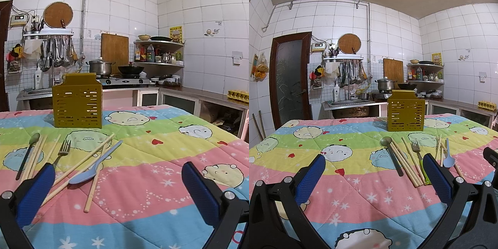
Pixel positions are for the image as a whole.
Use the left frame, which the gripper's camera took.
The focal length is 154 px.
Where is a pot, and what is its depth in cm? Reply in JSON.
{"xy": [102, 68], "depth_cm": 154.9}
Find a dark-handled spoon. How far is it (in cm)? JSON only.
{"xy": [27, 153], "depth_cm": 29.2}
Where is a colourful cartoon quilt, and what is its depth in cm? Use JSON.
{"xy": [166, 153], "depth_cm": 30.7}
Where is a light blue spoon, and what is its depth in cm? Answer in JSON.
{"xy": [93, 169], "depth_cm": 25.0}
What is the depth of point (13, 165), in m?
0.247
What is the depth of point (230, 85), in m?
1.506
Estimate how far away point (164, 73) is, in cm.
234.8
